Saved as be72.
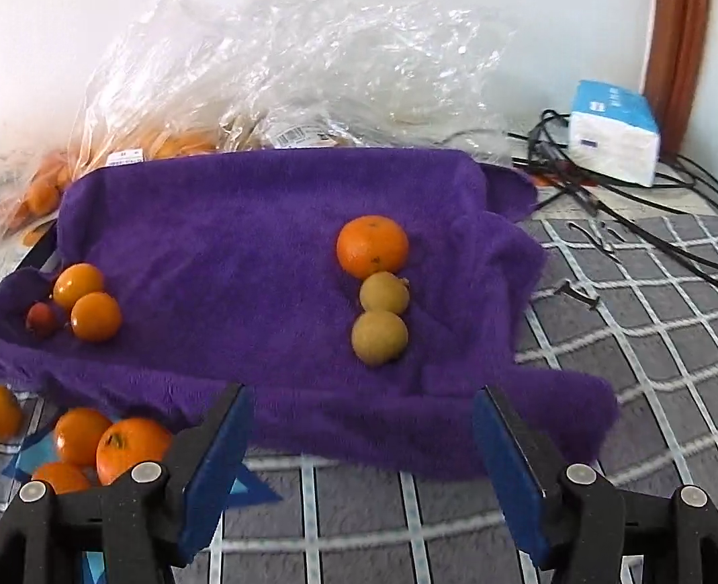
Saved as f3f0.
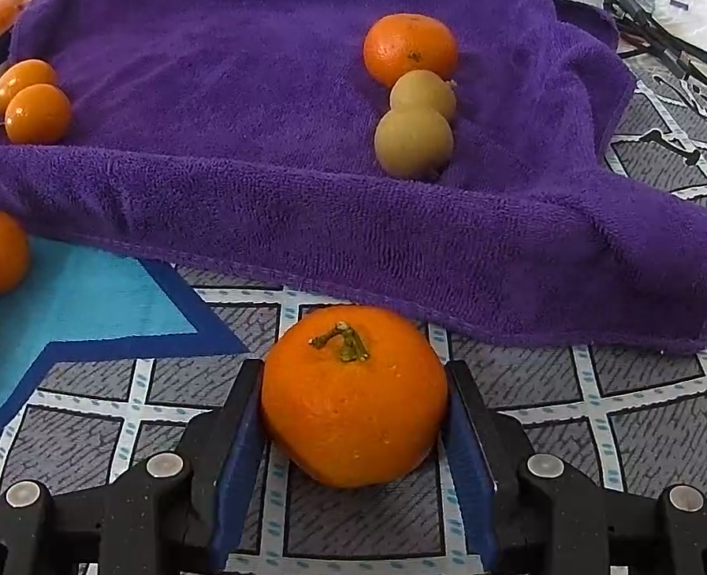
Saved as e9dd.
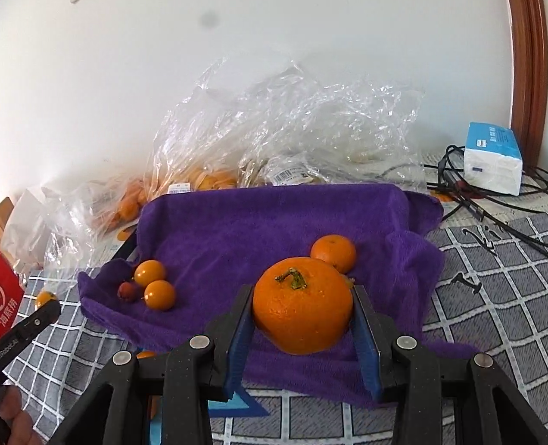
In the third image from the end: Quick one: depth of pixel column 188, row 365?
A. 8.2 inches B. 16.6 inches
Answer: A. 8.2 inches
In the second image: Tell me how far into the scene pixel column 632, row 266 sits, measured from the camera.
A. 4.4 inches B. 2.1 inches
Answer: A. 4.4 inches
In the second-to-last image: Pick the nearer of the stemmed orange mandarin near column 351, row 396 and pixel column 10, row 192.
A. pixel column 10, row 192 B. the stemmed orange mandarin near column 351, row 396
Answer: B. the stemmed orange mandarin near column 351, row 396
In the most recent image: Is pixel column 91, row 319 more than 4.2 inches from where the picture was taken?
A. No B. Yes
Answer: B. Yes
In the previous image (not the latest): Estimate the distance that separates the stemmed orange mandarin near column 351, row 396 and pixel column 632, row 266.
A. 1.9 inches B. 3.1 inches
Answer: B. 3.1 inches
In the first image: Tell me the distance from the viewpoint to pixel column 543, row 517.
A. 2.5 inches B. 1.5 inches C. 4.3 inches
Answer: A. 2.5 inches
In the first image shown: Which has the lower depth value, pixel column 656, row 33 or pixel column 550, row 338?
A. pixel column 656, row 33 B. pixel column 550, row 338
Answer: B. pixel column 550, row 338
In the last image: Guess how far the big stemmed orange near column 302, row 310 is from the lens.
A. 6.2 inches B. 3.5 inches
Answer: B. 3.5 inches
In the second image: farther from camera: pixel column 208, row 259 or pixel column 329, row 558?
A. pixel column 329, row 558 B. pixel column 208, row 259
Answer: B. pixel column 208, row 259
